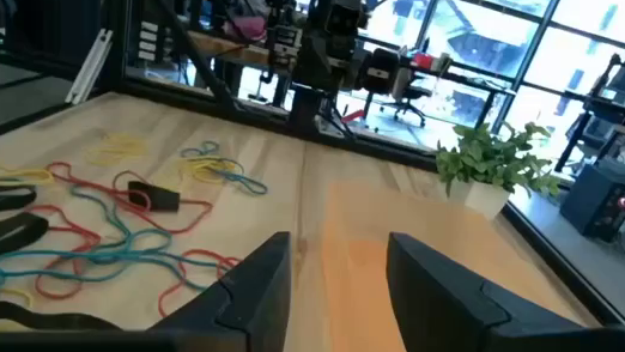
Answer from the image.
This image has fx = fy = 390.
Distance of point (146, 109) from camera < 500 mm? no
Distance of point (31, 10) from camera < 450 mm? no
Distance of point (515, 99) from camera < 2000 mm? no
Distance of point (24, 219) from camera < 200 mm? no
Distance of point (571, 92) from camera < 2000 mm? no
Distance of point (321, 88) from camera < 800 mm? yes
